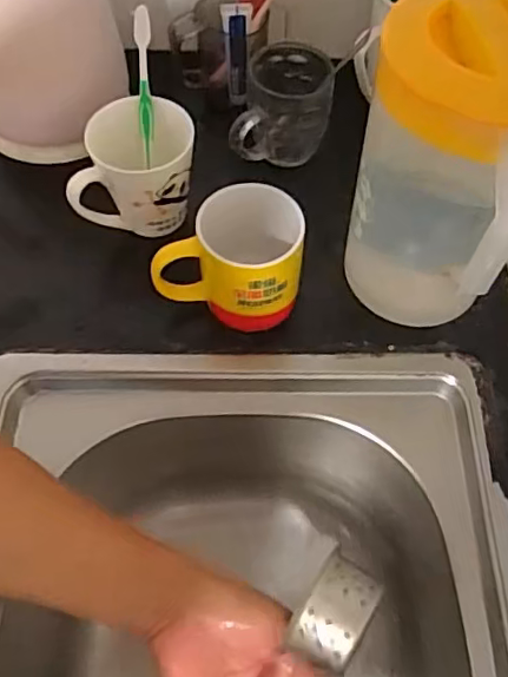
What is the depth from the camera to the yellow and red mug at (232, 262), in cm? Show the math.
Edge pixels: (151, 260), (303, 260)
True span across the view ≈ 12.0 cm
Span in the image = 303 − 151 = 152 px
Focal length ≈ 670 px
Depth = focal length × true span / span in the image = 670 × 12.0 / 152 = 52.9 cm
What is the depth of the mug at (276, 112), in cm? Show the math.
Edge pixels: (306, 44), (270, 164)
True span across the view ≈ 11.8 cm
Span in the image = √((306 − 270)² + (164 − 44)²) = 125 px
Depth = focal length × true span / span in the image = 670 × 11.8 / 125 = 63.2 cm
